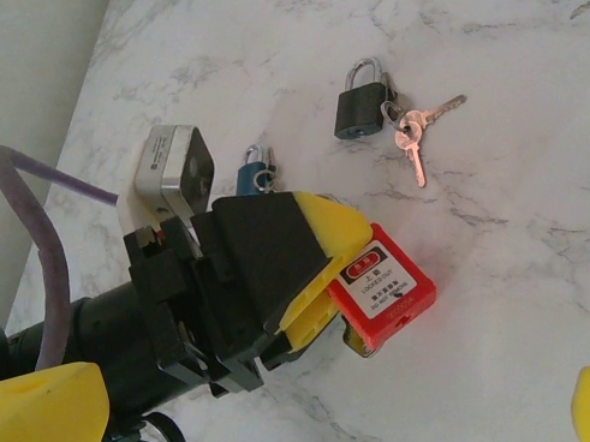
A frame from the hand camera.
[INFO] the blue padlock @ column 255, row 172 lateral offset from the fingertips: 6.0cm to the left
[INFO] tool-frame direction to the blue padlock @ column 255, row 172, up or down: down
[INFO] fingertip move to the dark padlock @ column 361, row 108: 1.2cm to the right, then 0.9cm up, then 20.5cm forward
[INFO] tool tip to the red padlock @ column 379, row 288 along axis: 10.7cm
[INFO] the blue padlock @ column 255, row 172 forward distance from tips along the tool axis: 24.1cm
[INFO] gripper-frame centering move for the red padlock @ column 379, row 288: 1.7cm to the right, then 5.0cm down
